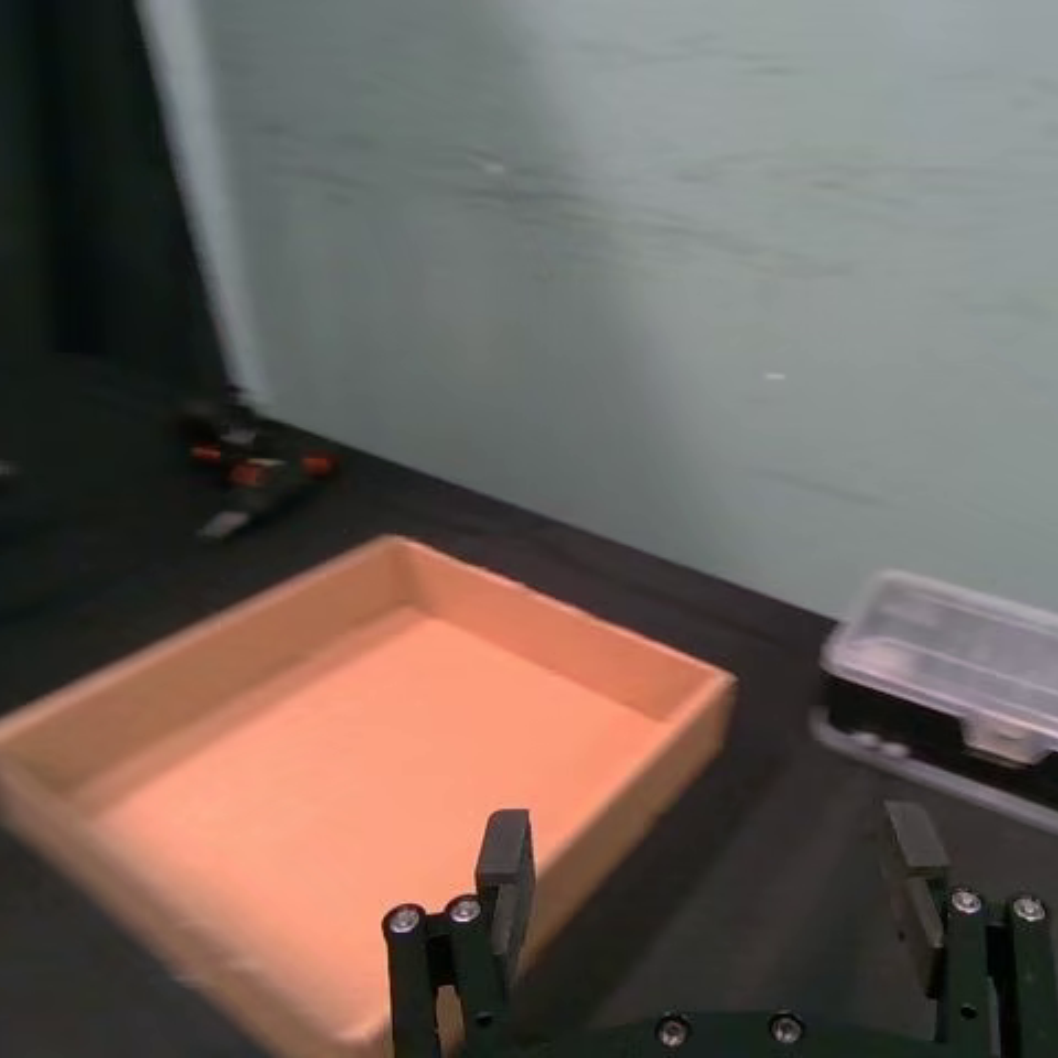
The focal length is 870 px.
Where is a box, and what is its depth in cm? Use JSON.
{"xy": [294, 770], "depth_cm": 35.5}
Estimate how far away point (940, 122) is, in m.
0.61
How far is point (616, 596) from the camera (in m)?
0.49
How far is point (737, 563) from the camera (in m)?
0.85
